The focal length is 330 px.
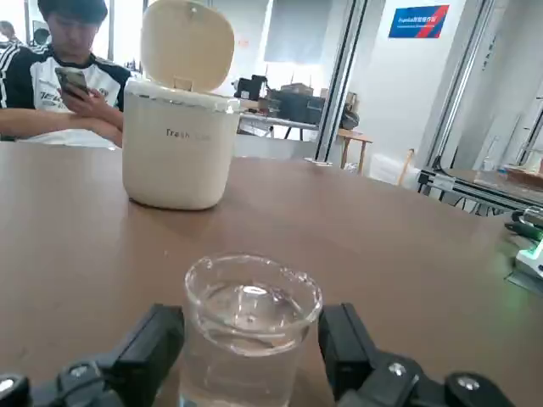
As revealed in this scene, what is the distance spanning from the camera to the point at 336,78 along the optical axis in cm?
87.1

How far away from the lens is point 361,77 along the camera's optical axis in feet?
13.560

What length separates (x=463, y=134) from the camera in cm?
354.8

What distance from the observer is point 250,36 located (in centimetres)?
547.4

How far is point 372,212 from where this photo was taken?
0.546 metres

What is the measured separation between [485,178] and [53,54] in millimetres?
1782

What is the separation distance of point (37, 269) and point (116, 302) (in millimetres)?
71

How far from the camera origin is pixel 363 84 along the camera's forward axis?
4064mm

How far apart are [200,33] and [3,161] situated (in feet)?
1.025

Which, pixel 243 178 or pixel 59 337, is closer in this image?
pixel 59 337

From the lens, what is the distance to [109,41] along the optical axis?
5.090m

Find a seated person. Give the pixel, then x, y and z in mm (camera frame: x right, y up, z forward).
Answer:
(59, 76), at (-649, 395, 985)

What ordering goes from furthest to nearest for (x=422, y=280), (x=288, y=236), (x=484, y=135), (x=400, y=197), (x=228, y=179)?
(x=484, y=135) > (x=400, y=197) > (x=228, y=179) > (x=288, y=236) > (x=422, y=280)

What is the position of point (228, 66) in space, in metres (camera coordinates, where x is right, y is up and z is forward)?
(-0.061, 0.187, 0.436)

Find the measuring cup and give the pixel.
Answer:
[252, 326]

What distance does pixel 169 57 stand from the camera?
0.411m

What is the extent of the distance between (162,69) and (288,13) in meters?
5.391

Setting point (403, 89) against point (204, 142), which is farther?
point (403, 89)

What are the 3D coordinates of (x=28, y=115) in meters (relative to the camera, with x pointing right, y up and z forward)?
(-0.784, 0.292, 1.038)
